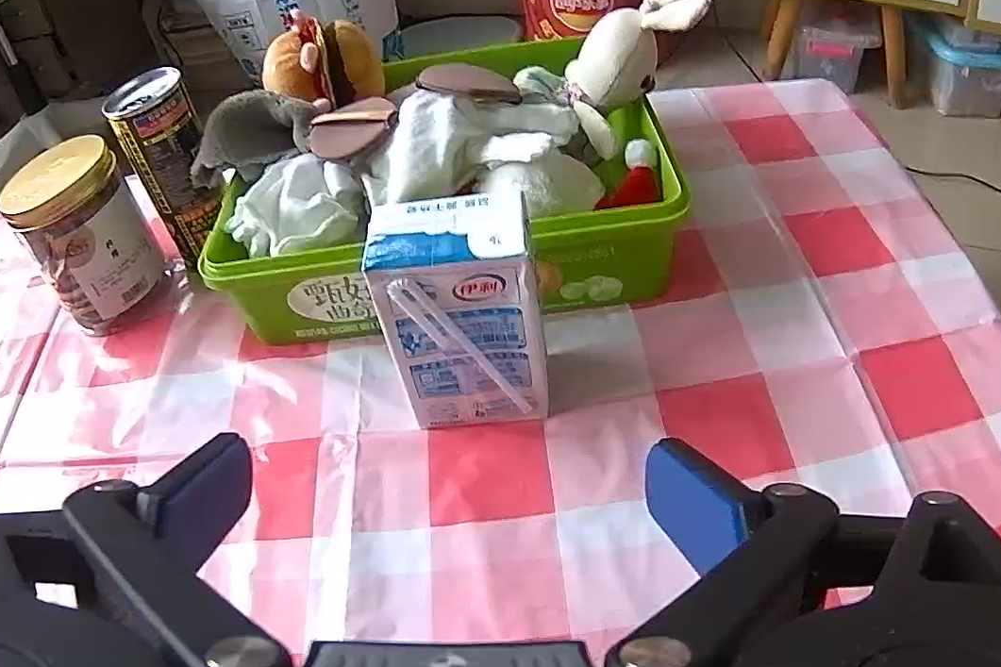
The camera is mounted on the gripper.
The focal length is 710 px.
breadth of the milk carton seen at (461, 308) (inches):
2.5
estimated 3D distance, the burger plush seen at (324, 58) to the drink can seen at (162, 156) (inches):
4.5
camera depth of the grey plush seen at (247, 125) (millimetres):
395
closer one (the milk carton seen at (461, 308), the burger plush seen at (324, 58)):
milk carton
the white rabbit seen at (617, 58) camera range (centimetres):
36.3
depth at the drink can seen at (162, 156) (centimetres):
39.5
